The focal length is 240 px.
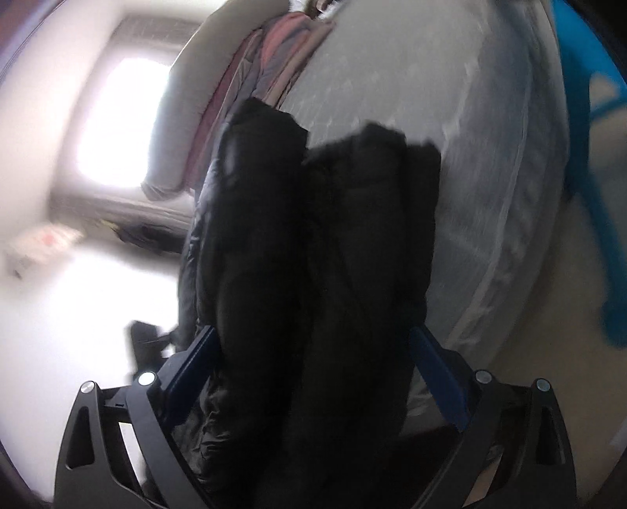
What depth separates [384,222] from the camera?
0.396ft

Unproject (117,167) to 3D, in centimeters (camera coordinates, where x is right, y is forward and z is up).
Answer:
(-201.7, 170.0, 94.4)

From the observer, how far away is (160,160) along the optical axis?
0.636m

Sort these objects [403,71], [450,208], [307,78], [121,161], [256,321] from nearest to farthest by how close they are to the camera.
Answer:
[256,321] < [450,208] < [403,71] < [307,78] < [121,161]

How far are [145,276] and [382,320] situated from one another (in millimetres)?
2262

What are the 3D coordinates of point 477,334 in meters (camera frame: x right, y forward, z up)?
(0.099, 0.116, -0.045)

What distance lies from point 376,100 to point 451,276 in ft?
0.729

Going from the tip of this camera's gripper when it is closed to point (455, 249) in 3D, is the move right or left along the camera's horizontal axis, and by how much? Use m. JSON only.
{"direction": "right", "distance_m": 0.087}

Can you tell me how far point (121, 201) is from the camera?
72.04 inches

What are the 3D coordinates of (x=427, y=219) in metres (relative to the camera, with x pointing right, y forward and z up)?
(0.068, 0.133, 0.024)

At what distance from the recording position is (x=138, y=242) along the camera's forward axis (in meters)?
1.981

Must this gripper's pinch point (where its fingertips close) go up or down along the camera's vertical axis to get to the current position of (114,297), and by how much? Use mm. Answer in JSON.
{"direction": "down", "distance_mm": 257}

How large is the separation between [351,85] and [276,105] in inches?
15.36

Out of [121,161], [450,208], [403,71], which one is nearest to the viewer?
[450,208]

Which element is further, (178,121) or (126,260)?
(126,260)

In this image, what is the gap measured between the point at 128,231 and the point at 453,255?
106.31 inches

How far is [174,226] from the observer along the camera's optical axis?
211.1 cm

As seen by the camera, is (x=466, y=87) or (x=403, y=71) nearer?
(x=466, y=87)

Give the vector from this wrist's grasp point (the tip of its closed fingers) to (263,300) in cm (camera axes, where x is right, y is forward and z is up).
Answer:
(-2.7, -1.2, 1.6)

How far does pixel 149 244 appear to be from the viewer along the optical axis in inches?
79.95

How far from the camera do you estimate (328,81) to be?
36.7cm

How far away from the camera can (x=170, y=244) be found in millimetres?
2125

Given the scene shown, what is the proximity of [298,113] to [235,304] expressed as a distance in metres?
0.496

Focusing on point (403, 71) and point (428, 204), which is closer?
point (428, 204)

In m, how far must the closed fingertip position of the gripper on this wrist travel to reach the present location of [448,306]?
0.082

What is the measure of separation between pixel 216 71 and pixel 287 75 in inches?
8.28

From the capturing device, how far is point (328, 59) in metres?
0.407
